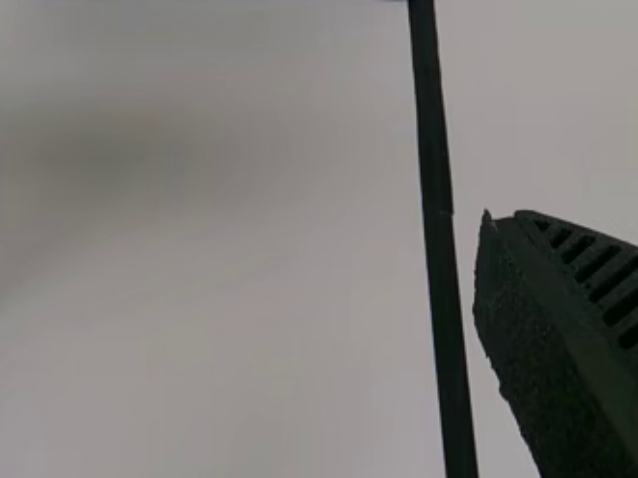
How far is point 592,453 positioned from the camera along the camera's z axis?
0.08 metres

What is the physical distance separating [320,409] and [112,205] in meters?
0.17

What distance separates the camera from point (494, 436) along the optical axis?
42.6 centimetres

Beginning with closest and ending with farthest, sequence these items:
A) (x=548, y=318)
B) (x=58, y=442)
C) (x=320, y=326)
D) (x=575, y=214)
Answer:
(x=548, y=318)
(x=58, y=442)
(x=320, y=326)
(x=575, y=214)

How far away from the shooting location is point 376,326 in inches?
17.46

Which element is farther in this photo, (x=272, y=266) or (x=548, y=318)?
(x=272, y=266)

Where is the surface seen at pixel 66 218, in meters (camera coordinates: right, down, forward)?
(-0.153, -0.012, 0.451)

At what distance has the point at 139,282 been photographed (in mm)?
441

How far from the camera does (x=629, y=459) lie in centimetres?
7.3

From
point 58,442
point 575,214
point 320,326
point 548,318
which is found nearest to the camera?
point 548,318

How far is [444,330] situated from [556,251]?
0.35m

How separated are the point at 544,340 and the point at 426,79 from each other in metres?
0.43

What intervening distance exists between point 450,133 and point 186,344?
21.3 centimetres

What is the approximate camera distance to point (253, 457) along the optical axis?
0.41 metres

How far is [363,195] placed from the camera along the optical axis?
0.47 m

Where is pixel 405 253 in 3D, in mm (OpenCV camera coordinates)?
(51, 8, 460)

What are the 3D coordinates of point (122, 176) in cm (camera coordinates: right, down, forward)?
(-12.2, -3.9, 46.4)

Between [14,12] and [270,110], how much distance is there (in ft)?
0.63

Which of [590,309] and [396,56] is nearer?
[590,309]

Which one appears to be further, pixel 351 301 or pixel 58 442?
pixel 351 301

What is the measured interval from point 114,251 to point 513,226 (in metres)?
0.37

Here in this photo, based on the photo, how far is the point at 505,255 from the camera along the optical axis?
0.344 feet

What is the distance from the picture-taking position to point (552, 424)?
0.301 ft
